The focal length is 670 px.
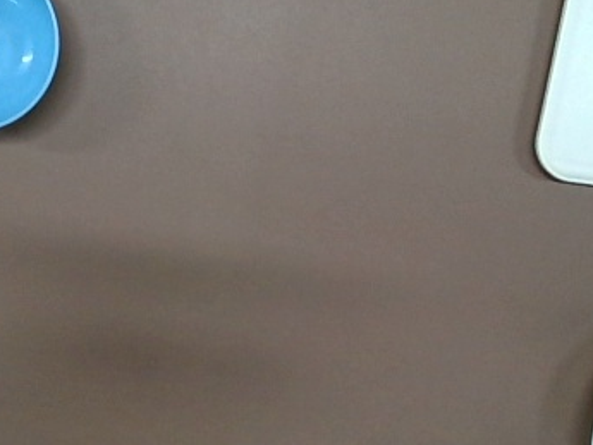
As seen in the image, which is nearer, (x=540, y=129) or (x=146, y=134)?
(x=146, y=134)

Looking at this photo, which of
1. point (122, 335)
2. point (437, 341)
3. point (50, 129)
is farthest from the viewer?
point (437, 341)

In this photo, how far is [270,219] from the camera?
0.57 meters

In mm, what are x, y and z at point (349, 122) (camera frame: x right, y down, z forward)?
(42, -83, 566)

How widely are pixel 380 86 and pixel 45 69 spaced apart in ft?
0.89

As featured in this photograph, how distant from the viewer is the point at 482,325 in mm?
614

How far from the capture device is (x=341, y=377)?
60.2 cm

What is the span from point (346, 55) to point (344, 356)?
0.26m

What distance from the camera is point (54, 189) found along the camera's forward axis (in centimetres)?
53.7

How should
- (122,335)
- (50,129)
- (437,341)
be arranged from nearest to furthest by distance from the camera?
1. (50,129)
2. (122,335)
3. (437,341)

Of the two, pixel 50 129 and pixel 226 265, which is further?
pixel 226 265

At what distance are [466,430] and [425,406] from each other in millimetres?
46

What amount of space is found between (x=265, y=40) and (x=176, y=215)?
0.530ft

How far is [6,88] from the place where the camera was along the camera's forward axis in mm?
506

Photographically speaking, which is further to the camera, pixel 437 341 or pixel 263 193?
pixel 437 341

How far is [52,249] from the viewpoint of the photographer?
0.54 meters

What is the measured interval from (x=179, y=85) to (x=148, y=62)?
31 mm

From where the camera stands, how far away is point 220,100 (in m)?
0.55

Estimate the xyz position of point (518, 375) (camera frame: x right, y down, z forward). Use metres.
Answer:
(0.197, 0.138, 0.627)

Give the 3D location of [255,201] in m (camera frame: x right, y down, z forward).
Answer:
(-0.036, -0.017, 0.565)

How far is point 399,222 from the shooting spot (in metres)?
0.59

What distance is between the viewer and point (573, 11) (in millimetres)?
578

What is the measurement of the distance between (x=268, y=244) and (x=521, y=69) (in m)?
0.25
